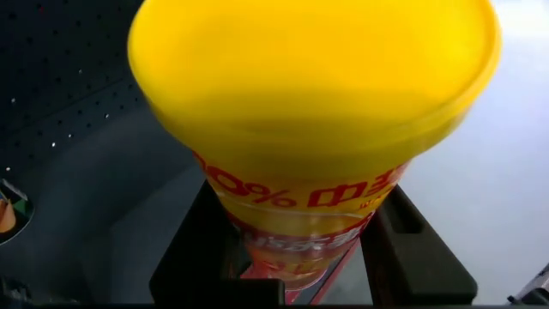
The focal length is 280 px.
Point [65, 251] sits 284 mm from the camera.
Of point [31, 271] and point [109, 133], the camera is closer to point [31, 271].
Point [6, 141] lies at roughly 321 mm from the camera.
